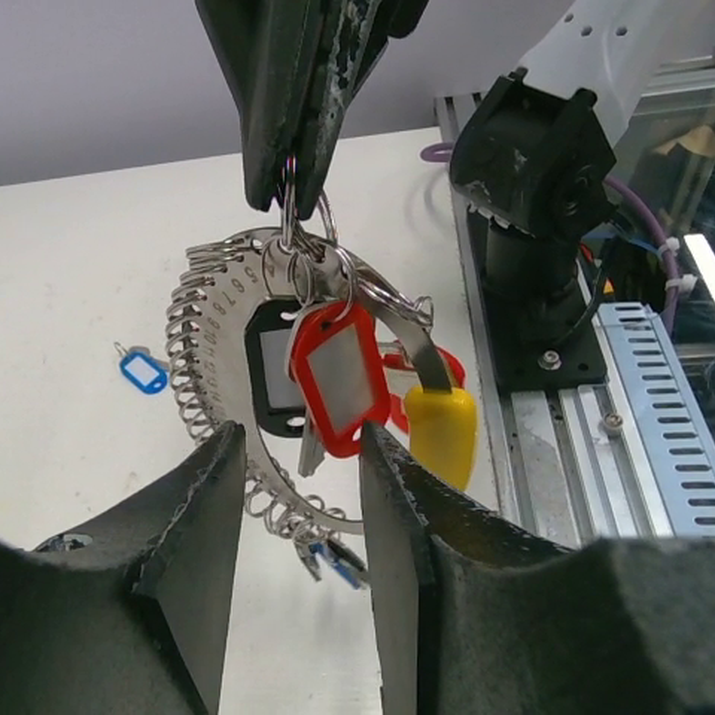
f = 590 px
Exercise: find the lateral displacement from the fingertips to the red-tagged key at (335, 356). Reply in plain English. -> Should be 0.3 inches right.
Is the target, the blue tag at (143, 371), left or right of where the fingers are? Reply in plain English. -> It's left for the blue tag at (143, 371).
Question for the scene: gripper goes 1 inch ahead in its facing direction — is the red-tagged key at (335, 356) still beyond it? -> no
